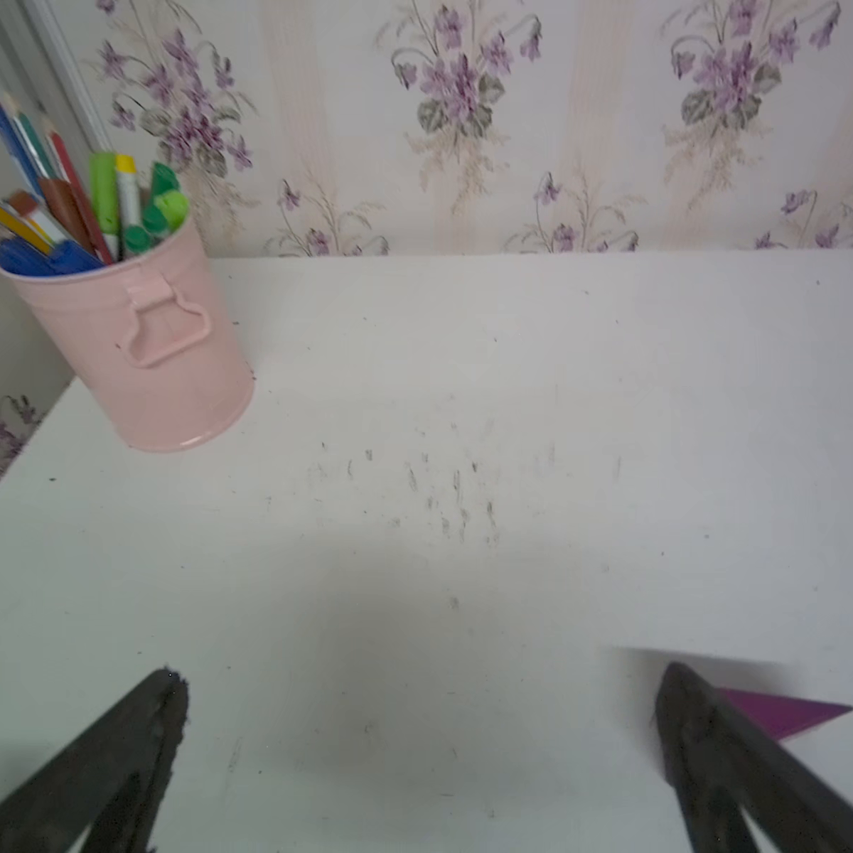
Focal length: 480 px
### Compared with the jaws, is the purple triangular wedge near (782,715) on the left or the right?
Right.

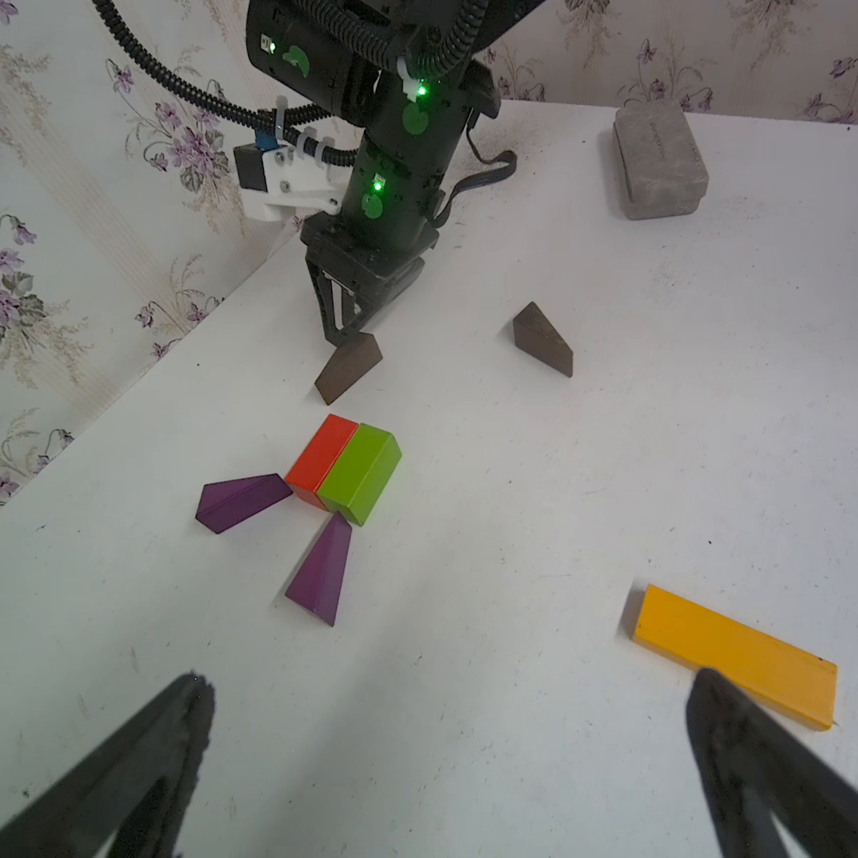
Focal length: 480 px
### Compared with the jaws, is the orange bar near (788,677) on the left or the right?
Right.

